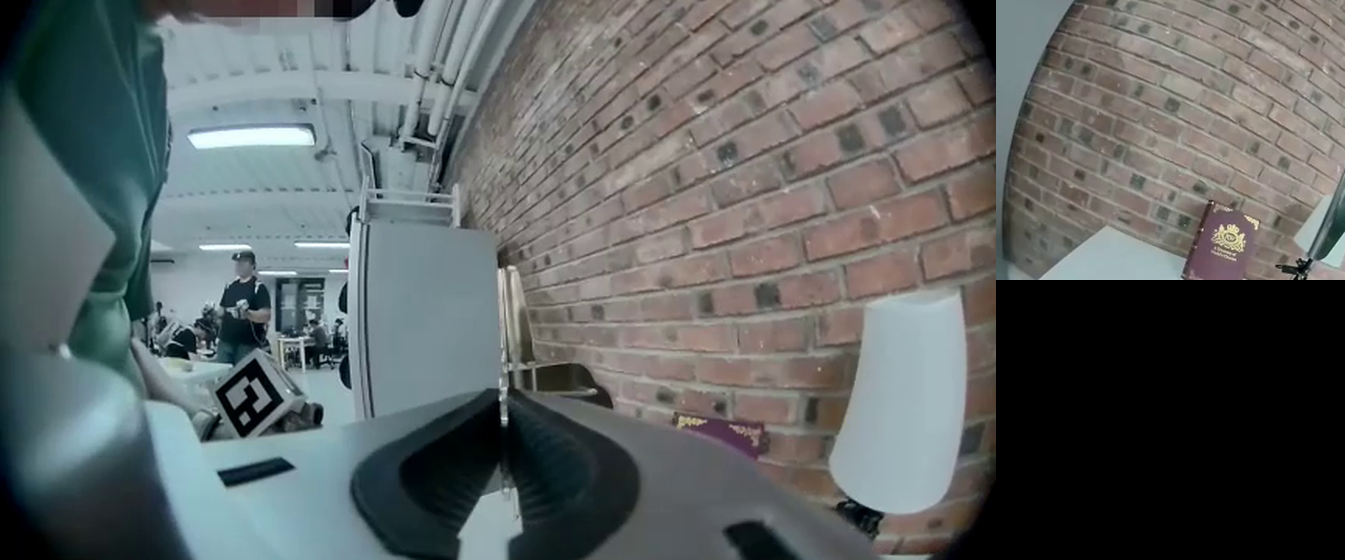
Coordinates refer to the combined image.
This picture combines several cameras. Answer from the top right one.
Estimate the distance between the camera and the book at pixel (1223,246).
0.428 m.
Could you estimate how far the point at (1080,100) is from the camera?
0.613 m.
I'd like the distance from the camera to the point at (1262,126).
0.512 m.
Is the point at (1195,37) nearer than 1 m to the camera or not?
Yes.
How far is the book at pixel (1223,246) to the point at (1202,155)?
0.259 m.
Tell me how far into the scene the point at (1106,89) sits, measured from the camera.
0.599 m.
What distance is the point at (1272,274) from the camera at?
0.469 m.
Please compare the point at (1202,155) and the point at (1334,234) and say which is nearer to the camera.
The point at (1334,234).
